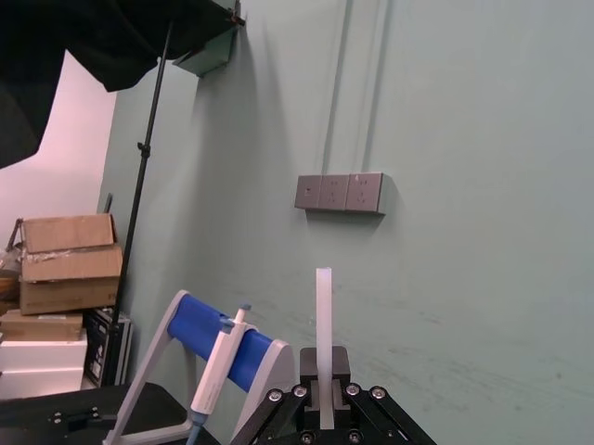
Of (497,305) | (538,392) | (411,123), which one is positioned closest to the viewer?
(538,392)

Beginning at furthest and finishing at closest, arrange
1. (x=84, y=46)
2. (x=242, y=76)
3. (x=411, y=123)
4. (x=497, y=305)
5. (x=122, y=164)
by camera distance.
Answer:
(x=122, y=164)
(x=242, y=76)
(x=84, y=46)
(x=411, y=123)
(x=497, y=305)

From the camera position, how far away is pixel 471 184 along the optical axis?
0.678m

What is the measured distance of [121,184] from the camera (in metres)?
2.163

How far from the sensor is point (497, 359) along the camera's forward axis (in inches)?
23.82

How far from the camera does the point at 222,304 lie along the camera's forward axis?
1208mm

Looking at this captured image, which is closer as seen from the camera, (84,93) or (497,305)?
(497,305)

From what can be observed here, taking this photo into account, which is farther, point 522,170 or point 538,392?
point 522,170

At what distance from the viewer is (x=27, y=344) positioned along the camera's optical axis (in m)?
1.483

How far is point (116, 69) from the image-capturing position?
3.700ft

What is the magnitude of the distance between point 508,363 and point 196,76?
156.8 centimetres

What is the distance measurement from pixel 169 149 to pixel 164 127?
0.522 ft

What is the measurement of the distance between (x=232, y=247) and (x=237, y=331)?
748 millimetres

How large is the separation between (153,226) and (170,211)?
6.92 inches

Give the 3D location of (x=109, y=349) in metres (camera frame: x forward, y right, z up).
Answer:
(1.315, -0.692, -0.442)

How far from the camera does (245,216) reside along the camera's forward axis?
1.180m

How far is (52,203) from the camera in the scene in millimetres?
2304

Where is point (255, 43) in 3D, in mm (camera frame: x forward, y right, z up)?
(1280, -159, 653)

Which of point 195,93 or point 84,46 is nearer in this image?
point 84,46

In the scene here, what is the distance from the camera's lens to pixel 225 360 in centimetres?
47.2

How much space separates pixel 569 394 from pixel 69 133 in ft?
8.967

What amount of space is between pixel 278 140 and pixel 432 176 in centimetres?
52.7

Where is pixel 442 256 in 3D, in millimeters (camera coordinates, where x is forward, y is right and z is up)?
(699, 271, -54)
